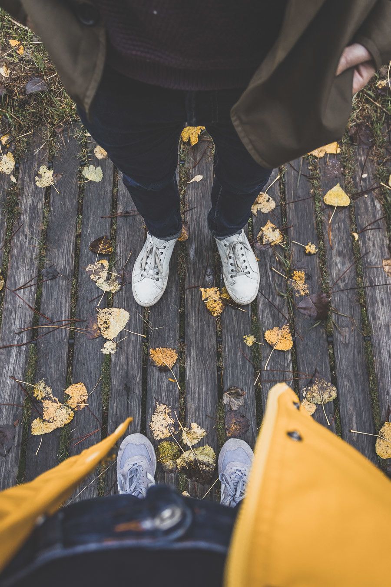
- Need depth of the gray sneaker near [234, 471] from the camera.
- 132.2 centimetres
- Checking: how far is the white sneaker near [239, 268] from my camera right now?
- 146.8 centimetres
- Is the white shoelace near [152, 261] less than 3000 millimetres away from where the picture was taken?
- Yes
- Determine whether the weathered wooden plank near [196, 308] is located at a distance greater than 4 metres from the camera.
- No
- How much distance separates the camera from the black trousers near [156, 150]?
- 98.5 centimetres
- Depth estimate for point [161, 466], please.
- 139.1 centimetres
